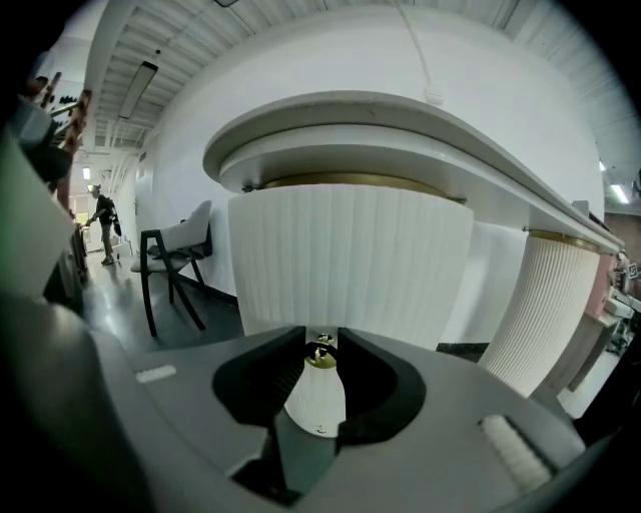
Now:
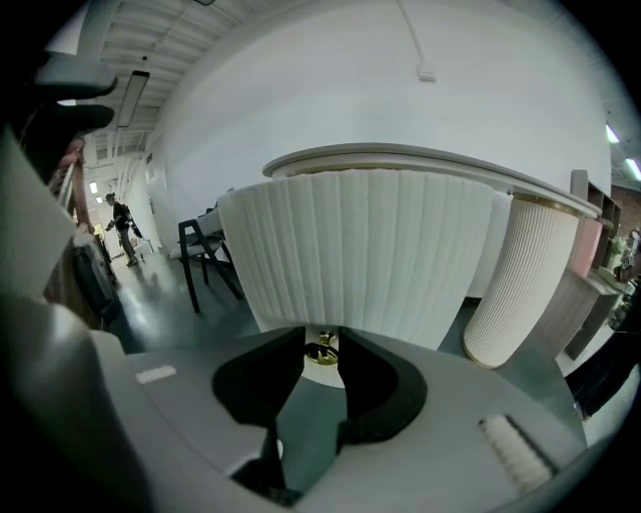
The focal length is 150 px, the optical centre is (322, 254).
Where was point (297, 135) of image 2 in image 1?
hidden
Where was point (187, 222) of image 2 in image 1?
[151, 232]
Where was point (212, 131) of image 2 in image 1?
[204, 138]
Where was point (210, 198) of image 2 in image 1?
[188, 210]
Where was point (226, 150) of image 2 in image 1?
hidden
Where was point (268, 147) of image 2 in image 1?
hidden
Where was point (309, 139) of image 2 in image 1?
hidden
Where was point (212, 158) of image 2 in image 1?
[198, 166]
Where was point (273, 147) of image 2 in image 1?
hidden
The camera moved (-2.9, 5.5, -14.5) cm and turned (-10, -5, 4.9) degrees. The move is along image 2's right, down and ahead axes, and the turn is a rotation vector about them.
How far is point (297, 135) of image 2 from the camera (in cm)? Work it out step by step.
Match in image 1: hidden, so can't triangulate
Depth ~ 74.1 cm
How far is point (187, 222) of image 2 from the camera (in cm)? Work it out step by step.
Match in image 1: (151, 232)
Lens distortion: too large to triangulate
Depth ~ 69.6 cm
